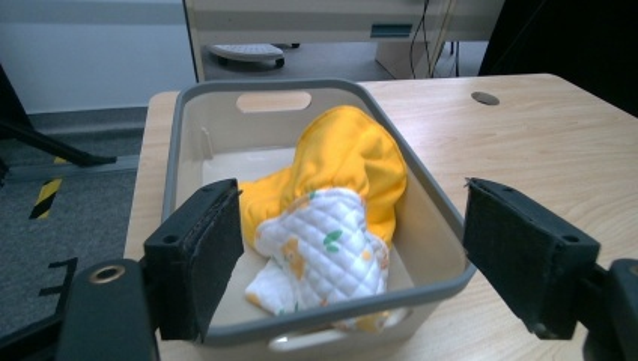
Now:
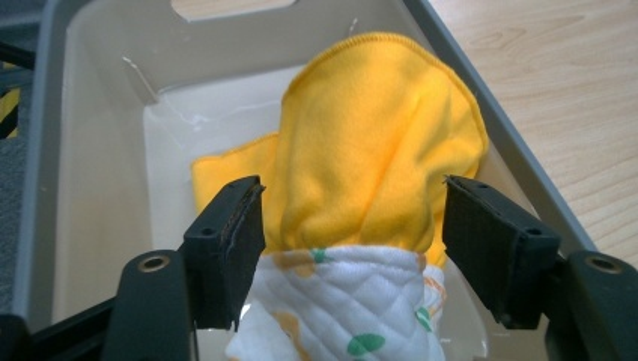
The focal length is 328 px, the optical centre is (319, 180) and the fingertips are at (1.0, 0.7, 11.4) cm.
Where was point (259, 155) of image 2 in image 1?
[279, 179]
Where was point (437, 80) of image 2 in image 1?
[374, 130]
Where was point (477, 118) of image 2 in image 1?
[398, 152]
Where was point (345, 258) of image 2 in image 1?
[325, 194]
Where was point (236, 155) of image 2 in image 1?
[264, 180]
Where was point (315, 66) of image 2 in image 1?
[316, 122]
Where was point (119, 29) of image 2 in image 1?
[206, 111]
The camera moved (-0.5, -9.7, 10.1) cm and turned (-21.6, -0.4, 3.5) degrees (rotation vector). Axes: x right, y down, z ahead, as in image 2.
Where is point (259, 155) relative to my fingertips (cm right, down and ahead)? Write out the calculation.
Same point in image 1: (279, 179)
Lens distortion: small
With the camera's turn undone = (279, 179) rotated by (21.6, 0.4, -3.5) degrees = (274, 52)
Shift in y = 52 − 155 = -103 px
Pixels from centre = 52 − 180 = -128 px
Depth = (focal length × move down − pixels from centre × move ahead) / shift = (328 × (-9.7) − (-128) × 10.1) / (-103) = (-3181.6 − (-1292.8)) / (-103) = -1888.8 / (-103) = 18.3 cm
Right of the camera = (x − centre x) × depth / focal length = (259 − 319) × 18.3 / 328 = -3.3 cm
Down from the camera = (y − centre y) × depth / focal length = (155 − 180) × 18.3 / 328 = -1.4 cm
Offset = (right, down, depth) − fingertips = (-3.3, -1.4, 18.3) − (1.0, 0.7, 11.4) = (-4.3, -2.1, 6.9) cm
Would the fingertips close on that exact spot? no
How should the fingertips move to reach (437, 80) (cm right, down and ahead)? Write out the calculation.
Same point in image 1: (374, 130)
Lens distortion: small
With the camera's turn undone = (374, 130) rotated by (21.6, 0.4, -3.5) degrees = (377, -16)
Shift in y = -16 − 80 = -96 px
Pixels from centre = -16 − 180 = -196 px
Depth = (focal length × move down − pixels from centre × move ahead) / shift = (328 × (-9.7) − (-196) × 10.1) / (-96) = (-3181.6 − (-1979.6)) / (-96) = -1202 / (-96) = 12.5 cm
Right of the camera = (x − centre x) × depth / focal length = (437 − 319) × 12.5 / 328 = 4.5 cm
Down from the camera = (y − centre y) × depth / focal length = (80 − 180) × 12.5 / 328 = -3.8 cm
Offset = (right, down, depth) − fingertips = (4.5, -3.8, 12.5) − (1.0, 0.7, 11.4) = (3.5, -4.5, 1.1) cm
Would the fingertips close on that exact spot? no
